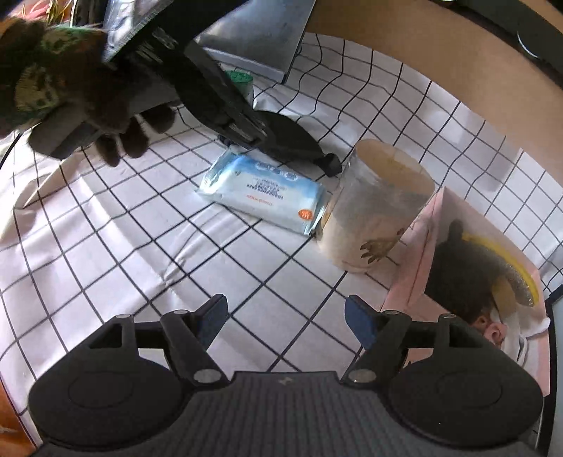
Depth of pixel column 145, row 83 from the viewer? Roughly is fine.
Pixel column 145, row 83 sits about 0.12 metres away.
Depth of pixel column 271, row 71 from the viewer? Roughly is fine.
Pixel column 271, row 71 sits about 0.30 metres away.
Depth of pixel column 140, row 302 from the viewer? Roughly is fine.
Pixel column 140, row 302 sits about 0.17 metres away.
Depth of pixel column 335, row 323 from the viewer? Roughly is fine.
Pixel column 335, row 323 sits about 0.21 metres away.
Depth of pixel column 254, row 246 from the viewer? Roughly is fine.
Pixel column 254, row 246 sits about 0.24 metres away.
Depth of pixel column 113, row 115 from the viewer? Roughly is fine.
Pixel column 113, row 115 sits about 0.11 metres away.
